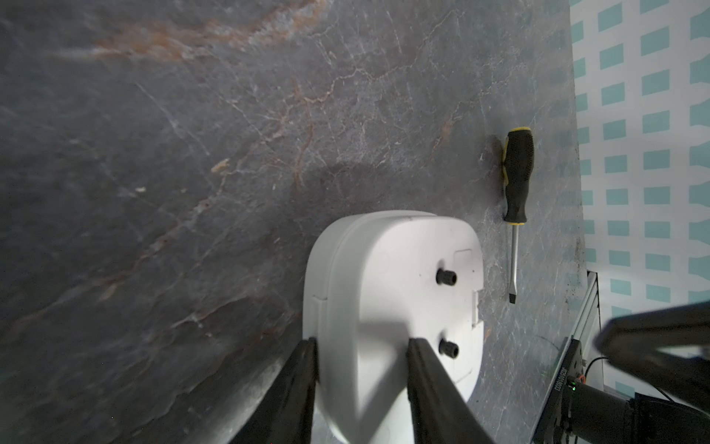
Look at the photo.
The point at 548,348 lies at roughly 329 mm from the camera.
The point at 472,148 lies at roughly 203 mm from the camera.
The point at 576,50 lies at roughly 458 mm from the camera.
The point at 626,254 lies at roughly 483 mm from the camera.
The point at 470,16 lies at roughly 203 mm from the camera.
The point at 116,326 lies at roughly 73 mm from the camera.
